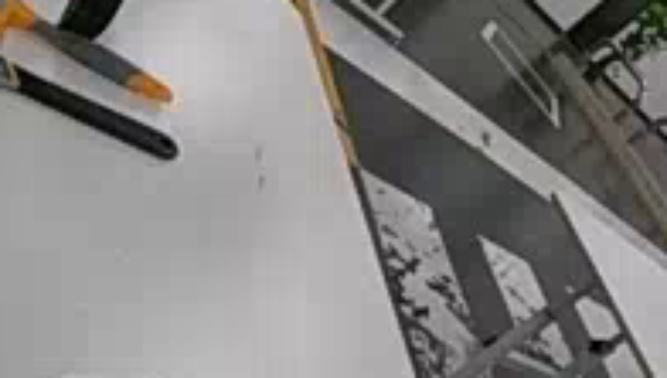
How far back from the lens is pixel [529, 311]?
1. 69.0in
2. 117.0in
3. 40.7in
2
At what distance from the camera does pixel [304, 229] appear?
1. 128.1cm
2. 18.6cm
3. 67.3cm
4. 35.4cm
3
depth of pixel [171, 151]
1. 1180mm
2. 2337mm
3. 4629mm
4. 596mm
4
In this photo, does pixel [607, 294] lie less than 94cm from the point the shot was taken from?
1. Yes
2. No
2
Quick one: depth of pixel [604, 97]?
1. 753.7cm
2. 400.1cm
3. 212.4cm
1
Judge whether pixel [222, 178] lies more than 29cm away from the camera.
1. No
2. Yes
2
